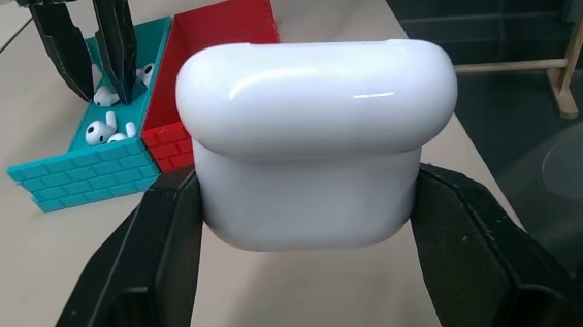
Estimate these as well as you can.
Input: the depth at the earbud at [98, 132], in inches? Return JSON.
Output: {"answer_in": 9.6}
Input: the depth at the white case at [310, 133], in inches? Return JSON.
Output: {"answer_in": 2.8}
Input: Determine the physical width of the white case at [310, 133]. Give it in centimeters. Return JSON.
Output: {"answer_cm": 4.6}
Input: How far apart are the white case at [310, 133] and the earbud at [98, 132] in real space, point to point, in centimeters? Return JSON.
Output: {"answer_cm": 20.3}
